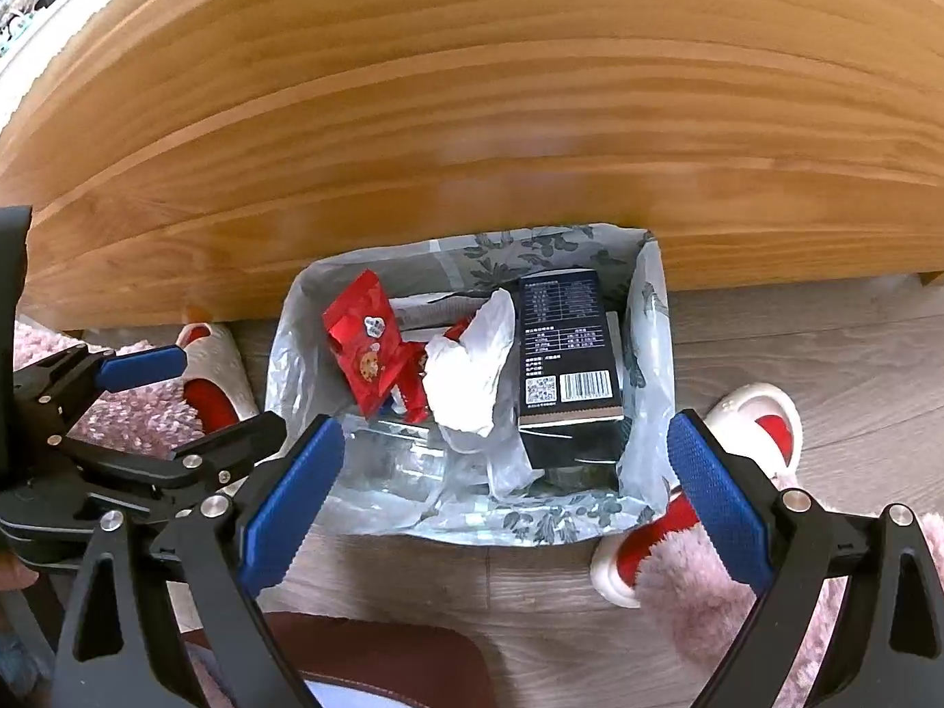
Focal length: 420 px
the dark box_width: 2.2 in
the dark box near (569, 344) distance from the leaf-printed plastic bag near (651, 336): 2.0 in
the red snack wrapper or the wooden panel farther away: The red snack wrapper
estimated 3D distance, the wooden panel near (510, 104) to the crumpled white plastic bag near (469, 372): 6.7 in
